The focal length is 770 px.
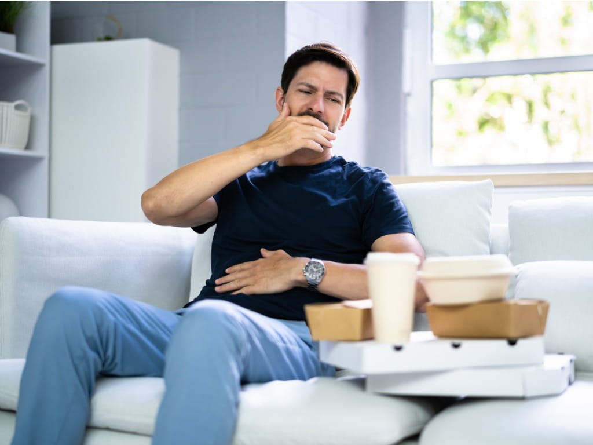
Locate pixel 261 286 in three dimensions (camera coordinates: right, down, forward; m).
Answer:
(-0.08, 0.15, 1.74)

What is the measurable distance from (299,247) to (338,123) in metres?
0.40

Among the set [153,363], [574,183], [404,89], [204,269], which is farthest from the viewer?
[404,89]

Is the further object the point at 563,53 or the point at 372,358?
the point at 563,53

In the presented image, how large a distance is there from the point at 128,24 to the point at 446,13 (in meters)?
1.40

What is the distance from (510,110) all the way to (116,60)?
1.68 metres

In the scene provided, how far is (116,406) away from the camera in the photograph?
54.3 inches

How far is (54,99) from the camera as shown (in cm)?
326

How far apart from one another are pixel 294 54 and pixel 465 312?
3.54 ft

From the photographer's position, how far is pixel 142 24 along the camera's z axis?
326 centimetres

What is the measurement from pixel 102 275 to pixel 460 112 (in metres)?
1.99

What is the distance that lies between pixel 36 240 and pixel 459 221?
1.03 m

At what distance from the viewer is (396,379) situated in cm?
126

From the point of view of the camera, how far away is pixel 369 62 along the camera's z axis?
11.4 feet

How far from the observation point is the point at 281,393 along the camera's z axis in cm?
132

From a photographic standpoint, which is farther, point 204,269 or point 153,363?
point 204,269

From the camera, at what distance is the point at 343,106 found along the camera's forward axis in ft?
6.77

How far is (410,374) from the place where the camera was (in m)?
1.25

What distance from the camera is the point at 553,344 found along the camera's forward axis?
5.22 ft

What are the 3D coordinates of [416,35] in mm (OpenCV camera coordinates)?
(540, -840, 3449)

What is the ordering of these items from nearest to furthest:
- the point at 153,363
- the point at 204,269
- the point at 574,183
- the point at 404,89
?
1. the point at 153,363
2. the point at 204,269
3. the point at 574,183
4. the point at 404,89

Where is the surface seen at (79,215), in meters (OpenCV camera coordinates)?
(-0.91, -0.03, 3.21)
